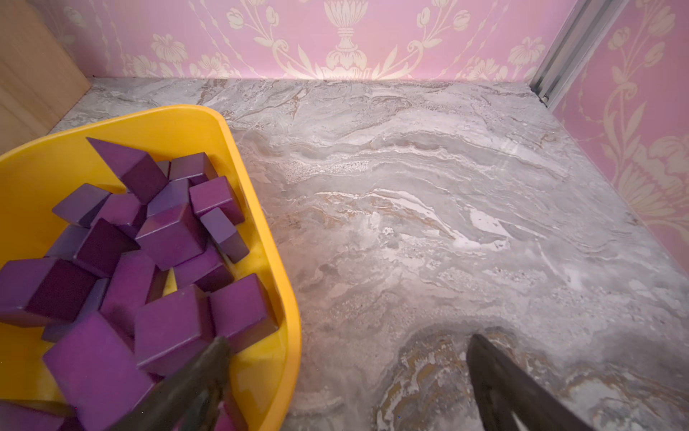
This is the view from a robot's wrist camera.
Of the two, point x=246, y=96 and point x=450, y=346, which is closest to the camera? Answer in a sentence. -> Point x=450, y=346 is nearer.
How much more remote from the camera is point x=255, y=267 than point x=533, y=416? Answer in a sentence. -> The gap is 4.9 inches.
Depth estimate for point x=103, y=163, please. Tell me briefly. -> 8.1 inches, roughly.
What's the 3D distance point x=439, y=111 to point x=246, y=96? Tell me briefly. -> Straight line: 10.5 inches.
